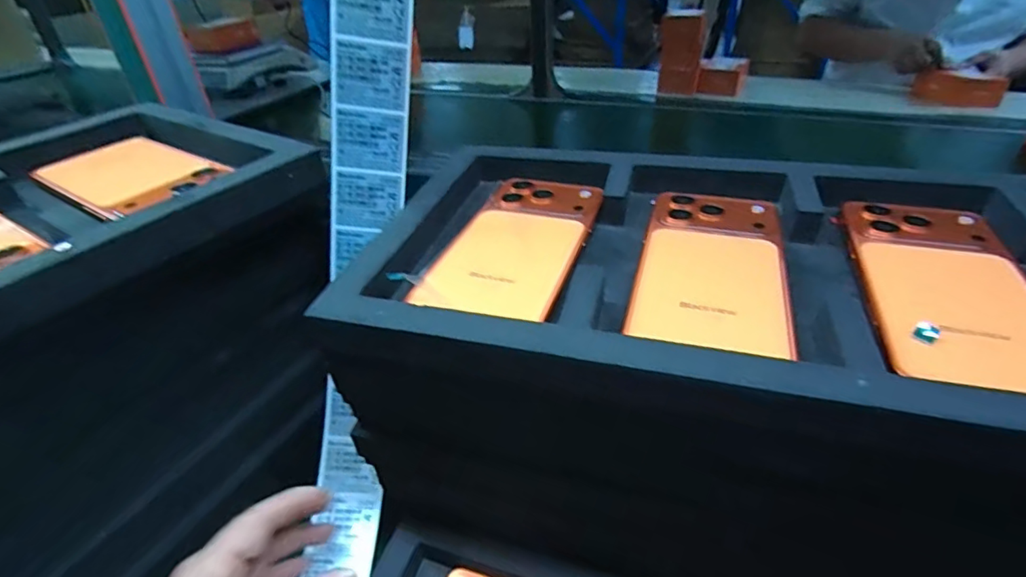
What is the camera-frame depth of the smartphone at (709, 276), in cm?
29.3
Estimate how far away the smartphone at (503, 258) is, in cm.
31.8
